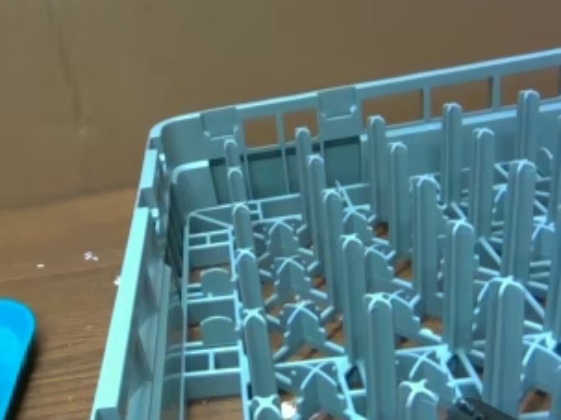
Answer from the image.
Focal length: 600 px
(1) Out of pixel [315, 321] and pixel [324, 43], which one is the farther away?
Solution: pixel [324, 43]
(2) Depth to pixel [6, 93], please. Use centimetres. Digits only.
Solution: 57.3
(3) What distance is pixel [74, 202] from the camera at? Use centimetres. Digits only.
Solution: 61.9
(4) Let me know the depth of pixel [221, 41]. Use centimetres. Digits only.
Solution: 57.4
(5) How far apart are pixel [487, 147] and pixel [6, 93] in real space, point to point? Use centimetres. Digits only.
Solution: 44.1
